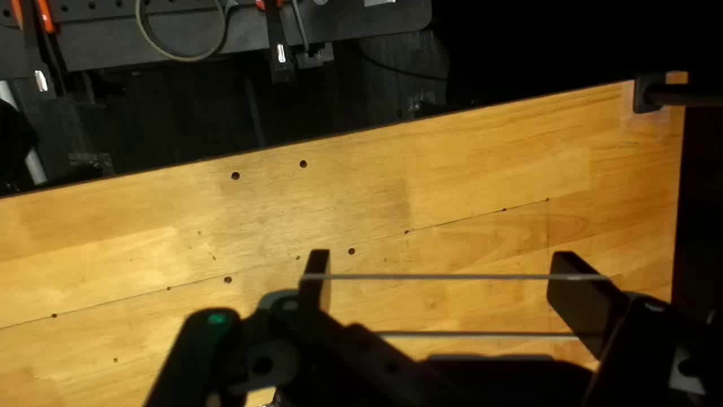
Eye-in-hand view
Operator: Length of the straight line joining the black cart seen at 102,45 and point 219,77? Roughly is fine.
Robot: roughly 86 centimeters
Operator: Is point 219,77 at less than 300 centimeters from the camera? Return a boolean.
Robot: True
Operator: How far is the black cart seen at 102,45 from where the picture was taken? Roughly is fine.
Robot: I'd say 43 centimeters.
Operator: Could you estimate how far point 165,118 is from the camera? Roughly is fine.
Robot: Around 124 centimeters.
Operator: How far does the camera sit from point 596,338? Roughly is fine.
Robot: 13 centimeters, roughly.
